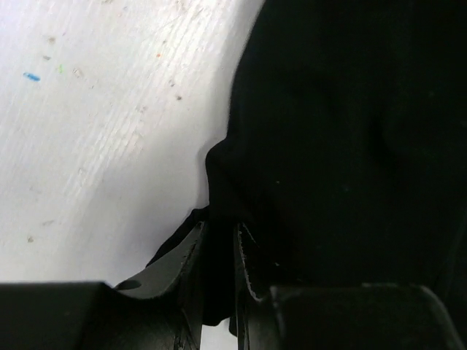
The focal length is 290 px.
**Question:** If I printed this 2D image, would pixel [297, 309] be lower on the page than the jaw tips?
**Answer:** yes

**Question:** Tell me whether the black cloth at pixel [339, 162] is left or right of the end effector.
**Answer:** right

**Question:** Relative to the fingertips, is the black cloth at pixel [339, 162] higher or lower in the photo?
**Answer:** higher

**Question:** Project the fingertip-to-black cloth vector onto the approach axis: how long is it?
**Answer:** 2.0 centimetres

